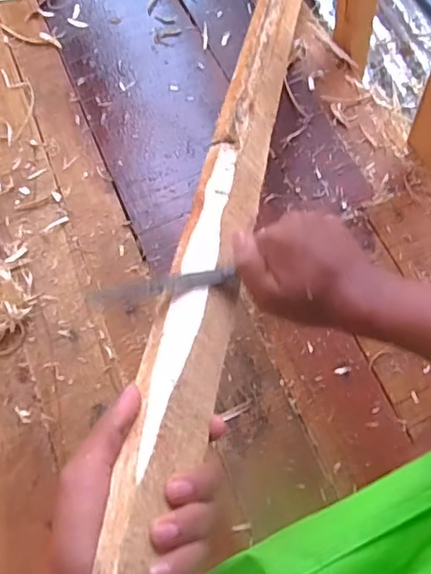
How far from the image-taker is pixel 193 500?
337 mm

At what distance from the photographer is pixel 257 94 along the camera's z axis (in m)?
0.576

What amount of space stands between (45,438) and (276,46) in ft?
1.651

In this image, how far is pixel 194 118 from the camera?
27.61 inches

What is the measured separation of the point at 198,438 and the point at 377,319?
0.486 feet

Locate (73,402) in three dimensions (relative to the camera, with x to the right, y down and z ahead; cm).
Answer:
(-14.4, 11.6, 59.6)

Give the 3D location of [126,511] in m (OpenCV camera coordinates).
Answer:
(-0.047, 0.119, 0.318)

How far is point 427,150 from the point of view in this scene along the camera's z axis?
63.3cm

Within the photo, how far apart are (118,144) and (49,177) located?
9.5 cm

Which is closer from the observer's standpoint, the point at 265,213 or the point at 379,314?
the point at 379,314

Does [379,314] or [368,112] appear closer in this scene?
[379,314]

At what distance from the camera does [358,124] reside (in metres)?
0.683

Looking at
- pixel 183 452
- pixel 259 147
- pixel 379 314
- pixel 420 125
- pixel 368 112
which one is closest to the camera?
pixel 183 452

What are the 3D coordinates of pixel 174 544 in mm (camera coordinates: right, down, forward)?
(-21, 139, 322)

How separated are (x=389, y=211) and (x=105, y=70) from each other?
1.412 feet

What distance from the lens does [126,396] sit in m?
0.362

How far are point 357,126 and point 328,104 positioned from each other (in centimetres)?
4.9

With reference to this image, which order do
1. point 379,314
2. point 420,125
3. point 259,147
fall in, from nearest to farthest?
point 379,314
point 259,147
point 420,125

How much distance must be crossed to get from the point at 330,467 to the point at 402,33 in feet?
3.612

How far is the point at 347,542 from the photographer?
0.344m

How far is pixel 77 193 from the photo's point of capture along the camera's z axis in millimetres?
689

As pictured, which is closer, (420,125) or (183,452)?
(183,452)

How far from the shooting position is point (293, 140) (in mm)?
679
